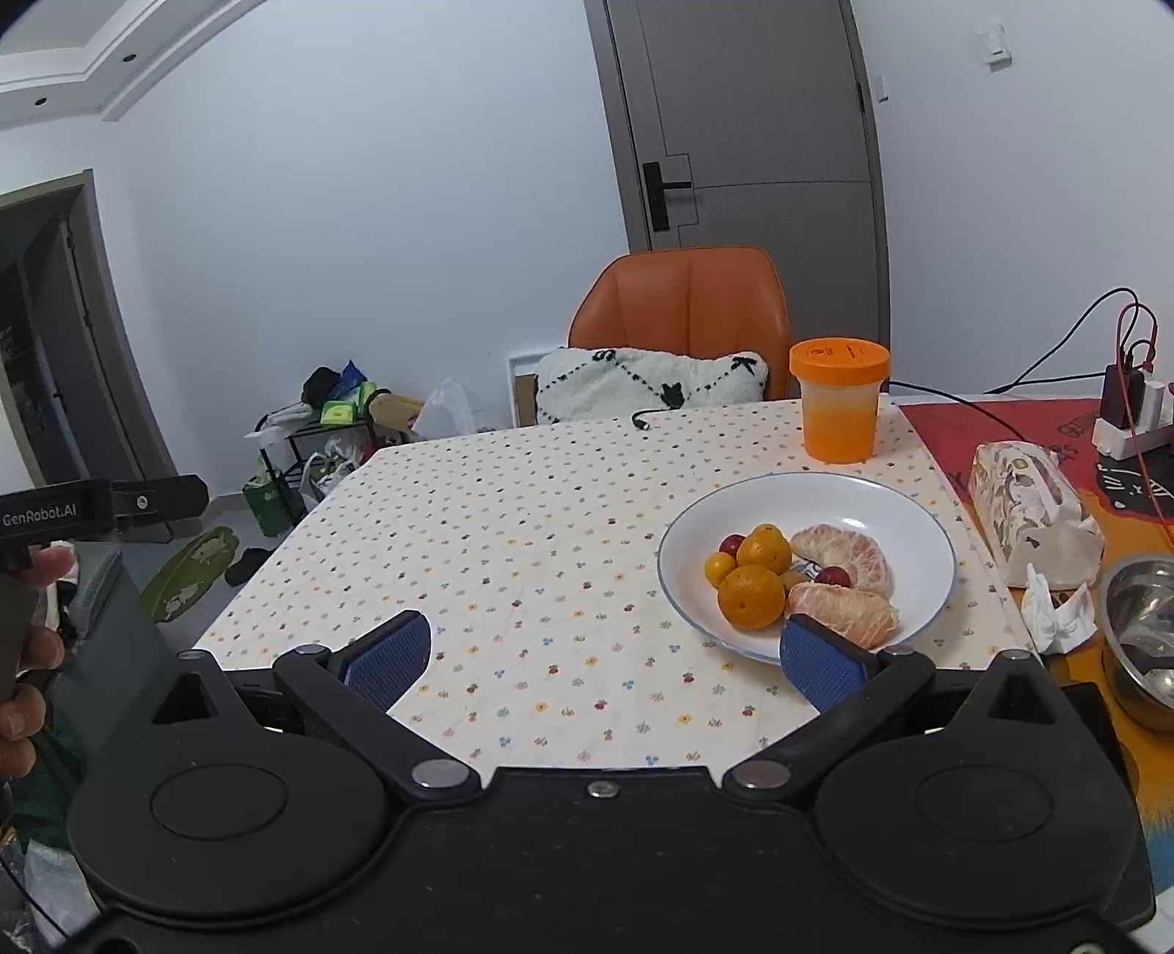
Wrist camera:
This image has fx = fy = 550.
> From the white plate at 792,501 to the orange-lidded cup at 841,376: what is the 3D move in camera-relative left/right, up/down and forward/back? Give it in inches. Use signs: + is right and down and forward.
(+2.5, -4.5, +1.3)
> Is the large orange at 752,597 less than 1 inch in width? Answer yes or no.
no
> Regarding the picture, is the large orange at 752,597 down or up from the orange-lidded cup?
down
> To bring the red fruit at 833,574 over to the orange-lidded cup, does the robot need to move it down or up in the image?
up
